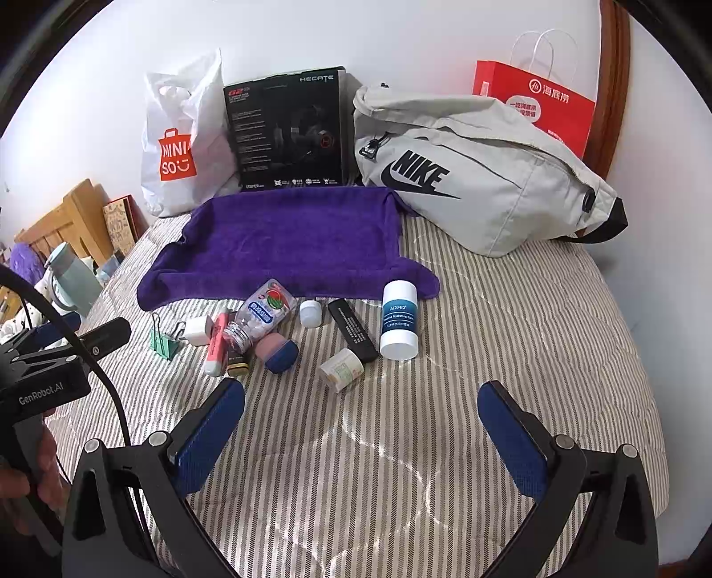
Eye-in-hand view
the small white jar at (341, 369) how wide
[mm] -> The small white jar at (341, 369): about 34 mm.
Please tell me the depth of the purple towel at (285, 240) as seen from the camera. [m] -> Its depth is about 0.378 m.
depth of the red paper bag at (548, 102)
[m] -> The depth is 0.292 m.
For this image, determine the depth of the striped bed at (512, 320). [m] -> Depth: 0.287 m.
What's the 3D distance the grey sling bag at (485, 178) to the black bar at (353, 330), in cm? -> The distance is about 24.2 cm.
